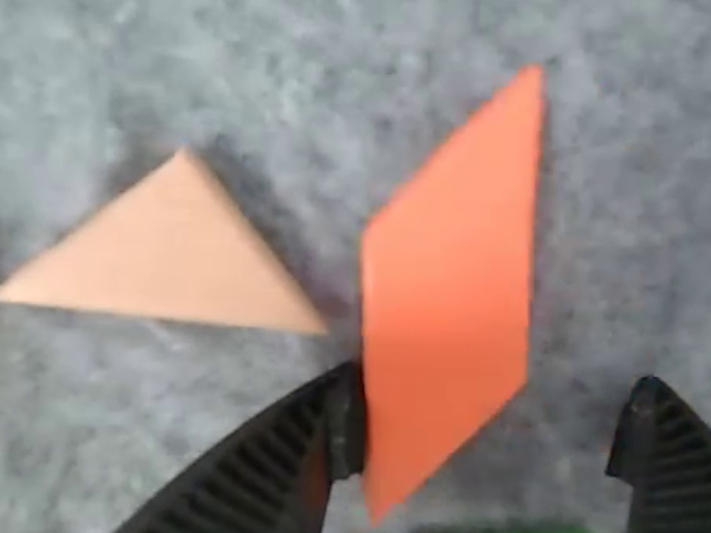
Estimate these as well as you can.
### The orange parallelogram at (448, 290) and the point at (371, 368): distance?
0.7 in

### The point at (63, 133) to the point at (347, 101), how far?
1.7 in

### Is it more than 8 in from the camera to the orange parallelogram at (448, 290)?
no

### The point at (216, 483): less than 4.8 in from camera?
yes

